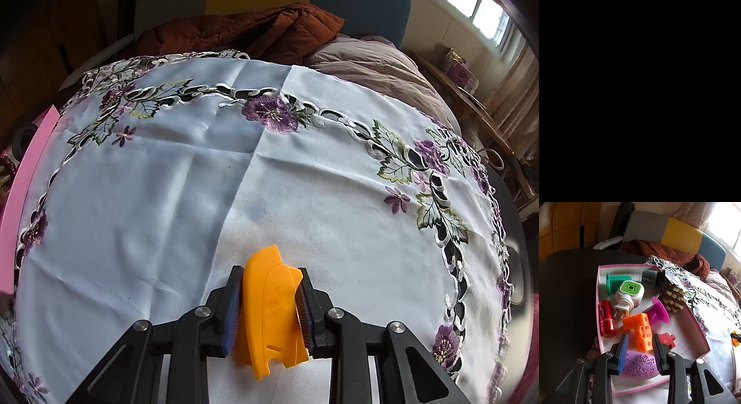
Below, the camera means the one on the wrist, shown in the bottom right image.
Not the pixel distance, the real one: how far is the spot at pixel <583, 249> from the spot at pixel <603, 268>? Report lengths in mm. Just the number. 361
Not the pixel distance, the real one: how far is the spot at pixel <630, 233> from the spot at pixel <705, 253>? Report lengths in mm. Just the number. 798
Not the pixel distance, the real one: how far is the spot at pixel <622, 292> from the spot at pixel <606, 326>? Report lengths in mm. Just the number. 67
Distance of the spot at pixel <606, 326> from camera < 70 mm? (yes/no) no
